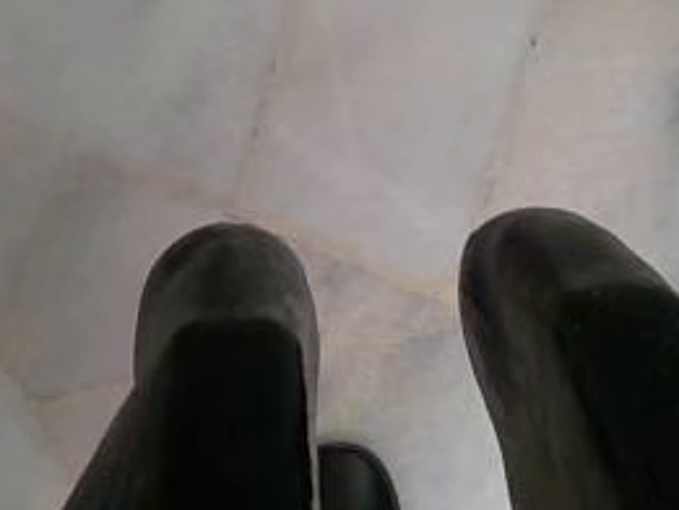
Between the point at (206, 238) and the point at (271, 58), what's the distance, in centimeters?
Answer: 57.8 cm.
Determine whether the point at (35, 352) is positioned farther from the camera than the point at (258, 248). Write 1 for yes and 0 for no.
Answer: 1
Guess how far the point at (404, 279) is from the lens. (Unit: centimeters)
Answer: 65.0 cm.
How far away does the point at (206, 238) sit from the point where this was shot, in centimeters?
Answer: 9.7 cm.
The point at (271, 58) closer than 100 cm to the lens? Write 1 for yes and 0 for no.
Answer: 1
